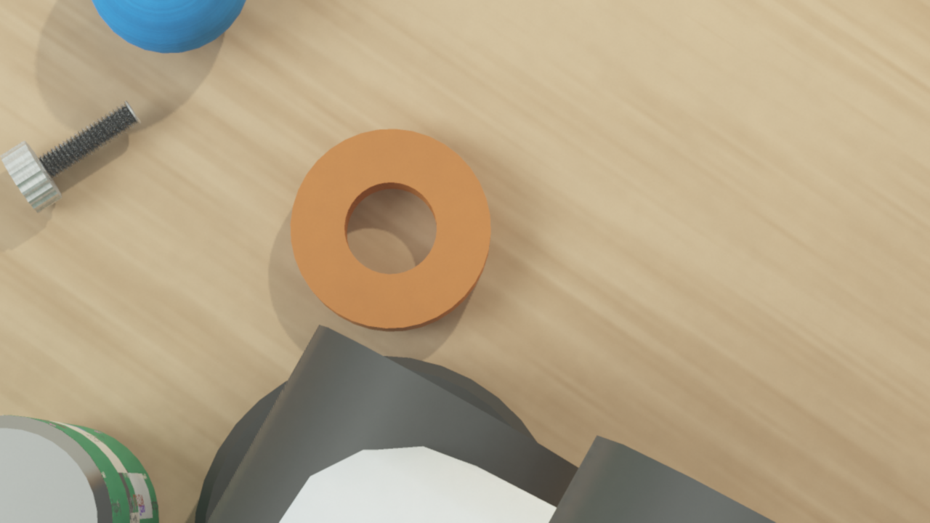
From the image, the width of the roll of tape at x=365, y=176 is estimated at 69 mm.
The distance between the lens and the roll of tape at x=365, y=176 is 861 mm.
